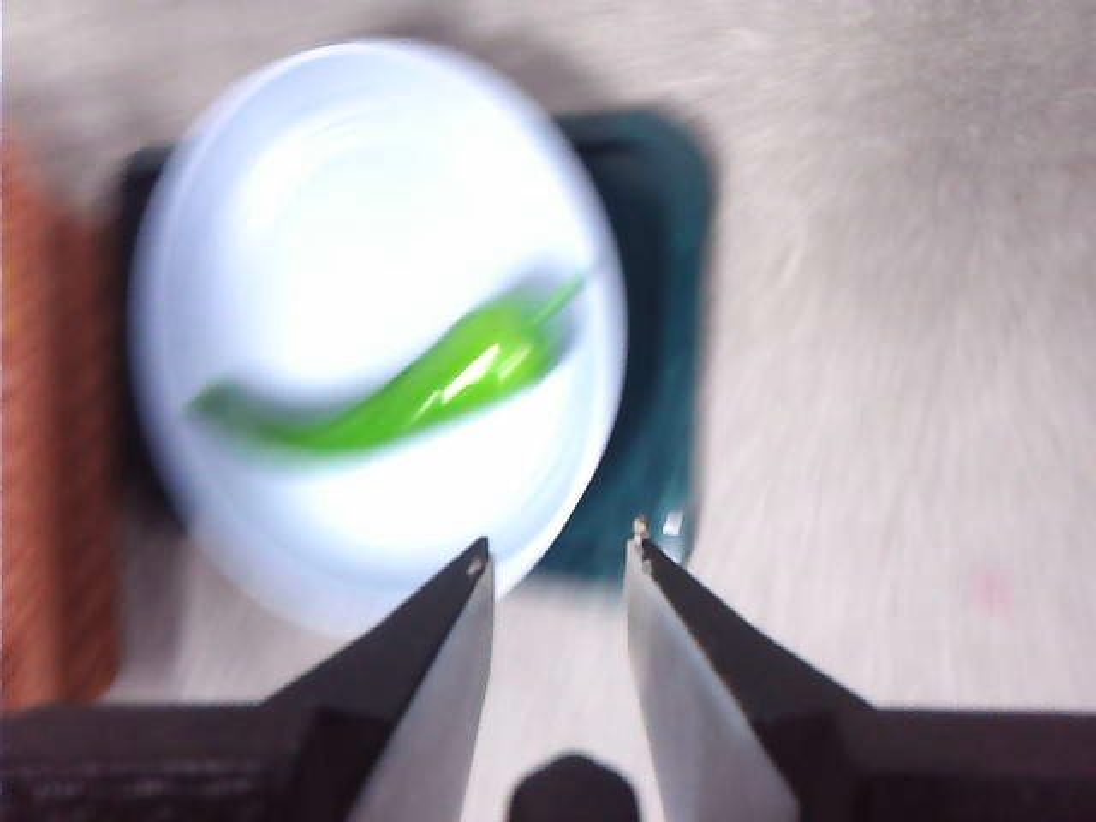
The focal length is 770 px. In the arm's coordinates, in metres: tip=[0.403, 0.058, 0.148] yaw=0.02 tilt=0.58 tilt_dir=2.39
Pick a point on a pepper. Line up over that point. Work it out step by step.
Pepper: pixel (504, 346)
Spot straight below the gripper: (740, 513)
Error right in the picture: about -0.060 m
Error up in the picture: about 0.050 m
Picture right, in the arm's axes = (cos(yaw), sin(yaw)) = (cos(0.02), sin(0.02)) = (1.000, 0.020)
Picture up, in the arm's axes = (-sin(yaw), cos(yaw)) = (-0.020, 1.000)
Move = error right * picture right + error up * picture up = -0.060 * (1.000, 0.020) + 0.050 * (-0.020, 1.000) = (-0.061, 0.049) m
Goal = tip + move = (0.403, 0.058) + (-0.061, 0.049) = (0.342, 0.107) m
Distance to move = sqrt((-0.061)^2 + 0.049^2) = 0.078 m
Lined up already (within 0.02 m)? 0.078 >= 0.02, so no
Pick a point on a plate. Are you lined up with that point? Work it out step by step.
Plate: pixel (370, 187)
Spot straight below the gripper: (740, 513)
Error right in the picture: about -0.126 m
Error up in the picture: about 0.112 m
Picture right, in the arm's axes = (cos(yaw), sin(yaw)) = (cos(0.02), sin(0.02)) = (1.000, 0.020)
Picture up, in the arm's axes = (-sin(yaw), cos(yaw)) = (-0.020, 1.000)
Move = error right * picture right + error up * picture up = -0.126 * (1.000, 0.020) + 0.112 * (-0.020, 1.000) = (-0.128, 0.109) m
Goal = tip + move = (0.403, 0.058) + (-0.128, 0.109) = (0.275, 0.167) m
Distance to move = sqrt((-0.128)^2 + 0.109^2) = 0.168 m
Lined up (within 0.02 m)? 0.168 >= 0.02, so no
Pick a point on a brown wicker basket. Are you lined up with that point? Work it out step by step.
Brown wicker basket: pixel (59, 497)
Spot straight below the gripper: (740, 513)
Error right in the picture: about -0.260 m
Error up in the picture: about -0.004 m
Picture right, in the arm's axes = (cos(yaw), sin(yaw)) = (cos(0.02), sin(0.02)) = (1.000, 0.020)
Picture up, in the arm's axes = (-sin(yaw), cos(yaw)) = (-0.020, 1.000)
Move = error right * picture right + error up * picture up = -0.260 * (1.000, 0.020) + (-0.004) * (-0.020, 1.000) = (-0.260, -0.009) m
Goal = tip + move = (0.403, 0.058) + (-0.260, -0.009) = (0.143, 0.049) m
Distance to move = sqrt((-0.260)^2 + (-0.009)^2) = 0.260 m
Lined up (within 0.02 m)? 0.260 >= 0.02, so no
